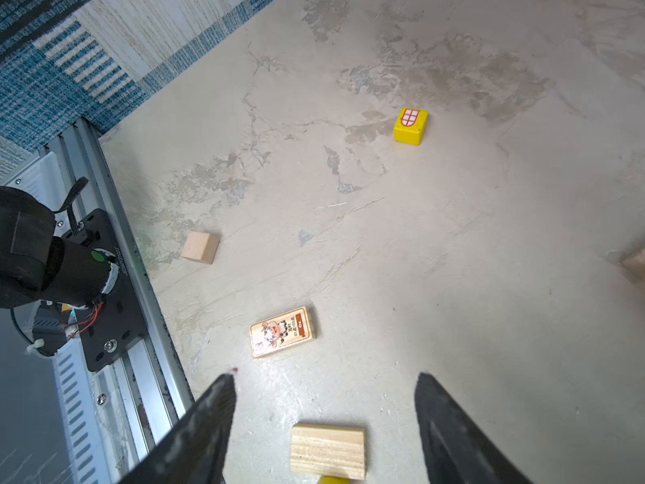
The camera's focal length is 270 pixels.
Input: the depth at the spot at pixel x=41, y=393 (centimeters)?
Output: 31.3 cm.
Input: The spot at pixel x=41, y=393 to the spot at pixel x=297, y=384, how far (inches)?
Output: 11.9 in
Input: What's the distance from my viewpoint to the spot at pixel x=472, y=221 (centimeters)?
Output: 26.0 cm or so.
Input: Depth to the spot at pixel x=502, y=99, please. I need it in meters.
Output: 0.293 m.
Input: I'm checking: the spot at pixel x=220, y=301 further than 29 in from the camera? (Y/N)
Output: N.
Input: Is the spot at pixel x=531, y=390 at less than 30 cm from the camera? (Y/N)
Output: Y.
